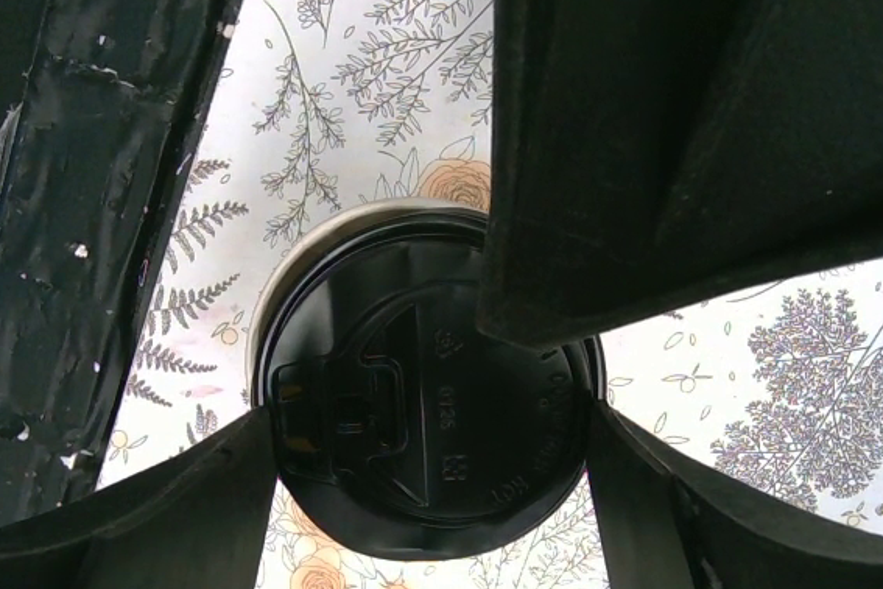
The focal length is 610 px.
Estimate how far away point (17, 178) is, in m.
0.27
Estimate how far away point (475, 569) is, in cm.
28.5
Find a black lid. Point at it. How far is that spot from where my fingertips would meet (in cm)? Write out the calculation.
Where the fingertips would meet: at (434, 420), depth ≈ 14.9 cm
Black lid: at (430, 437), depth ≈ 14.5 cm
Forward = object depth - fingertip depth = 14.5 - 14.9 = -0.4 cm
Right of the fingertips ≈ -0.1 cm
Down from the fingertips ≈ 0.3 cm
Straight-line distance = sqrt(forward^2 + right^2 + down^2) = sqrt((-0.4)^2 + (-0.1)^2 + 0.3^2) = 0.5 cm
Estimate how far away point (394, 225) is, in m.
0.14
